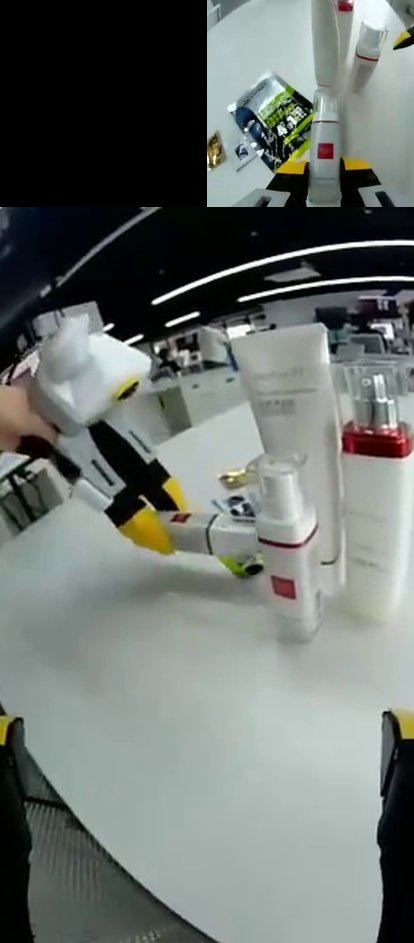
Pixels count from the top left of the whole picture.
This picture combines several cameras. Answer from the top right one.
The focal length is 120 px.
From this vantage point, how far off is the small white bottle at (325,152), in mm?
It's about 102 mm away.
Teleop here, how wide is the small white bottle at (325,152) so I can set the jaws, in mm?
I'd estimate 28 mm.
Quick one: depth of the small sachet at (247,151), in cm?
Around 16.4 cm.
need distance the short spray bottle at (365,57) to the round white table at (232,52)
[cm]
My estimate is 37.4 cm.
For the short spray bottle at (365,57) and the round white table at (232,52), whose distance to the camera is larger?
That would be the round white table.
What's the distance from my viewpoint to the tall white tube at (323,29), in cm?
Around 8.8 cm.
